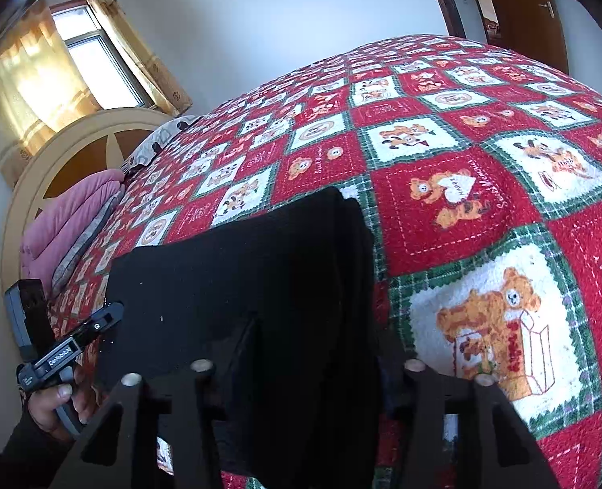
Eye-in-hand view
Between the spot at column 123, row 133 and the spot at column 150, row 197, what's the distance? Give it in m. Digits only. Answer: 1.166
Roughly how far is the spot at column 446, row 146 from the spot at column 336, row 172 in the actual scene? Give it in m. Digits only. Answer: 0.098
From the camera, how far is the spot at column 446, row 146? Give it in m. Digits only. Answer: 0.163
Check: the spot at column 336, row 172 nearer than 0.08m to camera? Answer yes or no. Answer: No
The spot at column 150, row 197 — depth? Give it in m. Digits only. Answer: 0.522
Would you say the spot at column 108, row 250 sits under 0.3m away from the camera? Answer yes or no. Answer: No
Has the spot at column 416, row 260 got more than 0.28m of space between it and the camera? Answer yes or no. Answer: No
